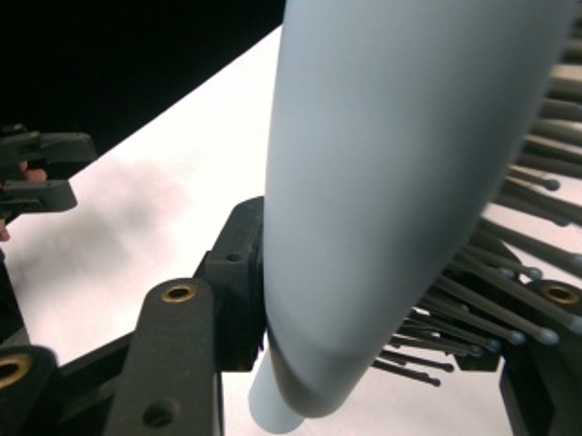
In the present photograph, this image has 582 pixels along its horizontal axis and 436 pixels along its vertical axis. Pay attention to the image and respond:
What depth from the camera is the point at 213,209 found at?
367 millimetres

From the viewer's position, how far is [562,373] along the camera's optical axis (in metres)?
0.056

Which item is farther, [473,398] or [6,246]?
[6,246]

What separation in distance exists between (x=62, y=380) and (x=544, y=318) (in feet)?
0.259

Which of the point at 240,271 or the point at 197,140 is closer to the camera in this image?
the point at 240,271

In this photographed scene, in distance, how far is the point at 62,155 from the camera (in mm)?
344

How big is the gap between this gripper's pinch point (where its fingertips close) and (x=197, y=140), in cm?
37.8

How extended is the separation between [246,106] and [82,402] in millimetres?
436

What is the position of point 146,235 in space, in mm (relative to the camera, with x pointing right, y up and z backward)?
(-135, -16, -379)

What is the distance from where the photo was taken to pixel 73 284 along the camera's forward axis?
0.369 m

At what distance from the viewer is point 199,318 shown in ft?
0.220

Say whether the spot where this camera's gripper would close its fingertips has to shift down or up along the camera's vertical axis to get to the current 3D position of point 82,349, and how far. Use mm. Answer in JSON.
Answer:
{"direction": "down", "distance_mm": 95}

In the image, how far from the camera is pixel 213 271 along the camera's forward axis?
0.259 ft

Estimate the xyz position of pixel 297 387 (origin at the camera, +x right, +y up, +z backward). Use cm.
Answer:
(0.2, -3.8, -8.8)

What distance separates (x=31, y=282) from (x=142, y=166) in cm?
16.1

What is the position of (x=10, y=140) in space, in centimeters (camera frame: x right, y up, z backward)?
(-22.3, 6.2, -32.6)

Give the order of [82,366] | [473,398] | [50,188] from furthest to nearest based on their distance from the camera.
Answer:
1. [50,188]
2. [473,398]
3. [82,366]

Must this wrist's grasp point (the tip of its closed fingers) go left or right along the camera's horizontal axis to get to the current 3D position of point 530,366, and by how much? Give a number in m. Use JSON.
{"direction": "right", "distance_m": 0.024}

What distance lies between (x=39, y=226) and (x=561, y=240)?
0.498 meters

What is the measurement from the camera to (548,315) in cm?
6.4

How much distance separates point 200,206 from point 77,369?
31.8cm

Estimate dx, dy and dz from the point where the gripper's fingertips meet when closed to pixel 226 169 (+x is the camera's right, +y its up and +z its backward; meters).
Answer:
(-0.079, 0.055, -0.289)

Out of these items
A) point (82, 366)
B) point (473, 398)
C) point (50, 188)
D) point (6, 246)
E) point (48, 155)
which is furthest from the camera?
point (6, 246)

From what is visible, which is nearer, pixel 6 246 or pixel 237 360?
pixel 237 360

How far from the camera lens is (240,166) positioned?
0.396 m

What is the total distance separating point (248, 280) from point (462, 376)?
0.577ft

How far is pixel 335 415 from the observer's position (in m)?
0.217
